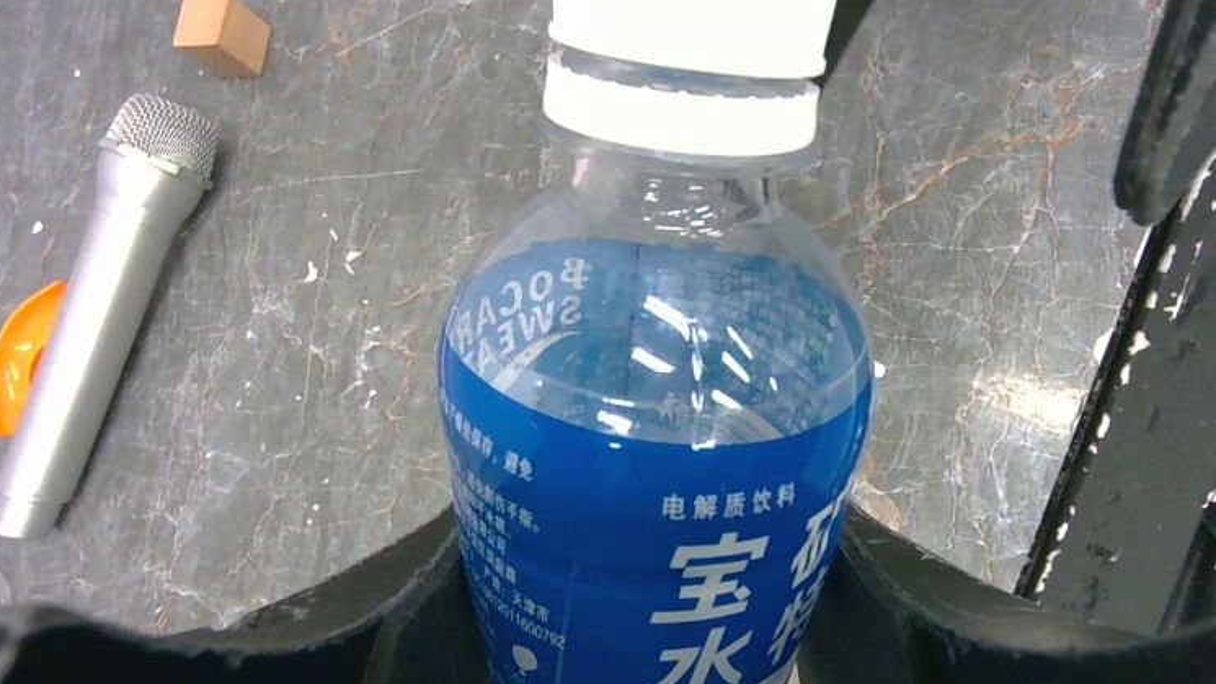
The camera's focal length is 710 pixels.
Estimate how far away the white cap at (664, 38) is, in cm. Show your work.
Physical size ≈ 3.0 cm
Edge pixels: (552, 38), (825, 38)
Size in the image = 825 - 552 = 273 px
Depth = focal length · physical size / size in the image = 710 · 3.0 / 273 = 7.8 cm
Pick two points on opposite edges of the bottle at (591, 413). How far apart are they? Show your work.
Physical size ≈ 5.2 cm
Edge pixels: (443, 413), (867, 413)
Size in the image = 867 - 443 = 424 px
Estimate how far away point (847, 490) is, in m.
0.09
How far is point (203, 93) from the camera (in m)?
0.40
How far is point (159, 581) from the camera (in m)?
0.35
